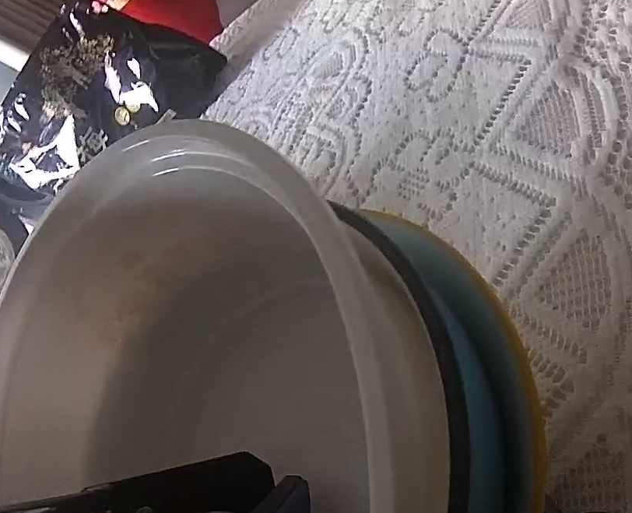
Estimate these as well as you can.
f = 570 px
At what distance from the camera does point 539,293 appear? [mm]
Roughly 185mm
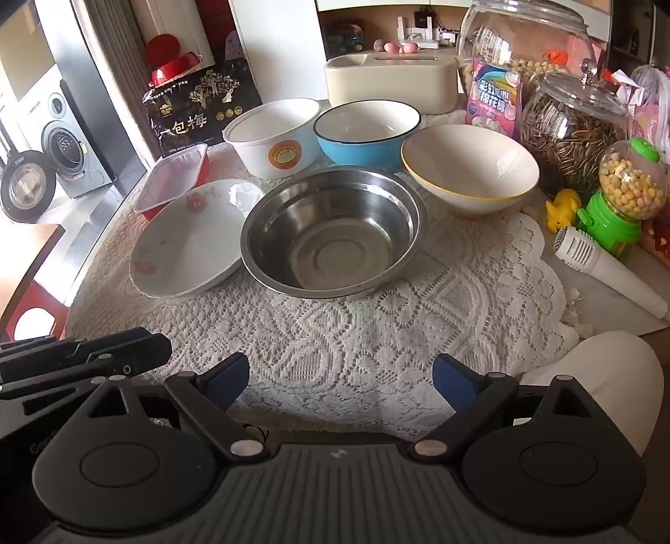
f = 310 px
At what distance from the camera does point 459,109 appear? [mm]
Roughly 492mm
